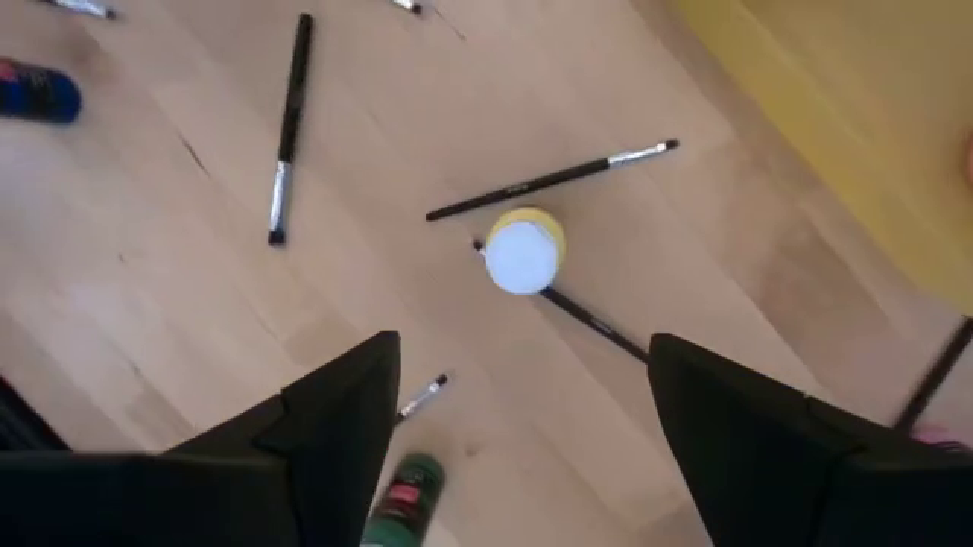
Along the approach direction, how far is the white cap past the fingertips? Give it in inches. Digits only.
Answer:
3.0
